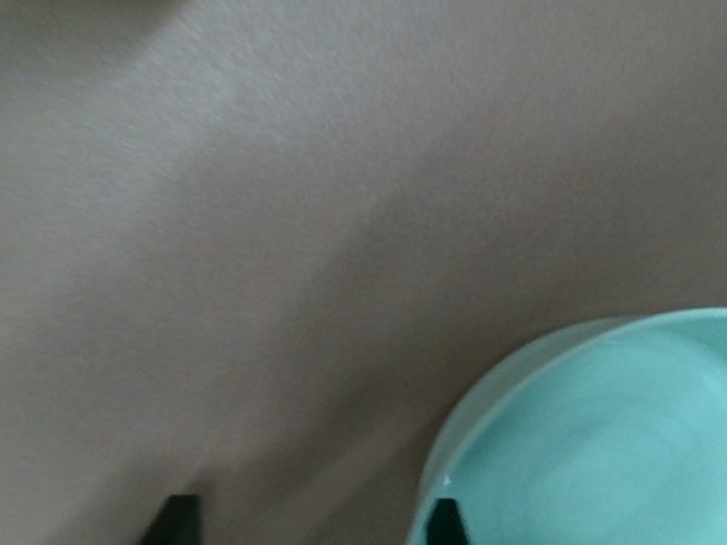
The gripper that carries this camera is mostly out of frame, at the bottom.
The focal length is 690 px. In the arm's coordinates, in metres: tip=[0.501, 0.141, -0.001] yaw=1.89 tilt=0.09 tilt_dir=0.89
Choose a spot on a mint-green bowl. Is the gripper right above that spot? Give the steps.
Mint-green bowl: pixel (711, 463)
Going straight down, the gripper lands at: (311, 525)
Gap right in the image ≈ 0.100 m
Gap up in the image ≈ 0.010 m
Image right, in the arm's axes = (cos(yaw), sin(yaw)) = (cos(1.89), sin(1.89)) = (-0.314, 0.949)
Image up, in the arm's axes = (-sin(yaw), cos(yaw)) = (-0.949, -0.314)
Move = gap right × image right + gap up × image up = 0.100 × (-0.314, 0.949) + 0.010 × (-0.949, -0.314) = (-0.041, 0.092) m
New position = tip + move = (0.501, 0.141) + (-0.041, 0.092) = (0.460, 0.233) m
Distance to move = √((-0.041)² + 0.092²) = 0.101 m
Lined up (within 0.02 m)? 0.101 ≥ 0.02, so no
